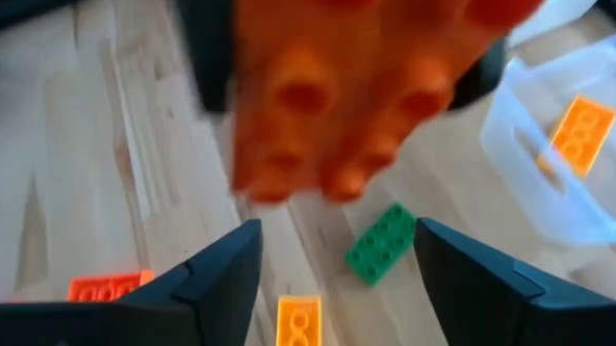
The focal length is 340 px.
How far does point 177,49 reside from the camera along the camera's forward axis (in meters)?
0.39

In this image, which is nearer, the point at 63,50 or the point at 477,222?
the point at 477,222

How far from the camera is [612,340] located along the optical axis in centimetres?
4.4

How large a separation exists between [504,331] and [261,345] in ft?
0.77

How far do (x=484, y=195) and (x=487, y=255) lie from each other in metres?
0.23

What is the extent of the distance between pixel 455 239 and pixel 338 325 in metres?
0.20

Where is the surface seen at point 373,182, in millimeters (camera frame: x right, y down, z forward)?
(58, 8, 300)

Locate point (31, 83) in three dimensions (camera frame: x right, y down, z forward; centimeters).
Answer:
(-33.0, -10.7, 39.8)

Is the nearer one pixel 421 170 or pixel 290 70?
pixel 290 70

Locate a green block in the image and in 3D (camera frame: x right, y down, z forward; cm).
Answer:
(380, 242), at (5.6, 5.4, 26.0)

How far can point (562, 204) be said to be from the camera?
0.23m

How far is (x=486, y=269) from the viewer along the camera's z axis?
0.07 meters

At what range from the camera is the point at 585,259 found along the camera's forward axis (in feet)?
0.84

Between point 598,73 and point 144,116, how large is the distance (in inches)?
17.77

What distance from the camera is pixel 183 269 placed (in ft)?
0.23

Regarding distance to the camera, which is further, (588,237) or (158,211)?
(158,211)

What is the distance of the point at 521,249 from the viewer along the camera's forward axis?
26.5 cm

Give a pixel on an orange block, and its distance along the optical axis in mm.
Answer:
(299, 327), 244 mm

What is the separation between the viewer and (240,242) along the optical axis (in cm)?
8.5
